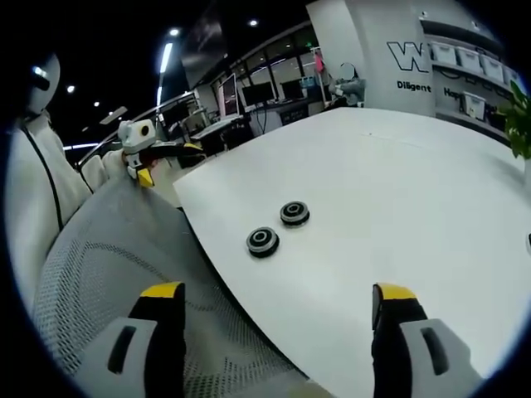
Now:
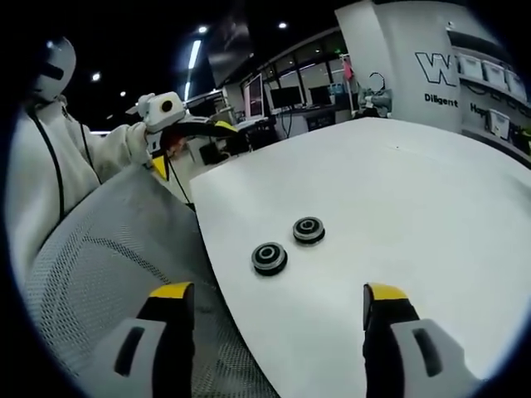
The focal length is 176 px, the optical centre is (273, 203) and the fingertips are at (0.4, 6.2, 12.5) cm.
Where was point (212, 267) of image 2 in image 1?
[209, 257]
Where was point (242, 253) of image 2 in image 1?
[236, 239]
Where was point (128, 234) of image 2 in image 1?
[124, 237]
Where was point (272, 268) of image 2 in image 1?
[265, 250]
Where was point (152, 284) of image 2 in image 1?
[149, 282]
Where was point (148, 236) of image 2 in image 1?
[142, 238]
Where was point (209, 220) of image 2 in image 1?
[198, 216]
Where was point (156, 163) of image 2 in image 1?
[141, 174]
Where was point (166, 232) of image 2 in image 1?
[158, 233]
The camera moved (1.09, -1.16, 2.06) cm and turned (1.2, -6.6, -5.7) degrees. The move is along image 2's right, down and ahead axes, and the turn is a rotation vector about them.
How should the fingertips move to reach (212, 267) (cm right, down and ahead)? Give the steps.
In image 1: (209, 257)
Lens distortion: too large to triangulate
Estimated depth ≈ 23.2 cm
Right of the camera ≈ -8.8 cm
Down from the camera ≈ 9.3 cm
From the fingertips = (right, down, depth) - fingertips = (-8.8, 9.3, 23.2) - (0.4, 6.2, 12.5) = (-9.2, 3.1, 10.7) cm
Between the fingers? no
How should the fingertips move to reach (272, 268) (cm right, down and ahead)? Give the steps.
In image 1: (265, 250)
Lens distortion: too large to triangulate
Estimated depth ≈ 19.0 cm
Right of the camera ≈ -0.1 cm
Down from the camera ≈ 7.4 cm
From the fingertips = (right, down, depth) - fingertips = (-0.1, 7.4, 19.0) - (0.4, 6.2, 12.5) = (-0.5, 1.2, 6.5) cm
Between the fingers? no
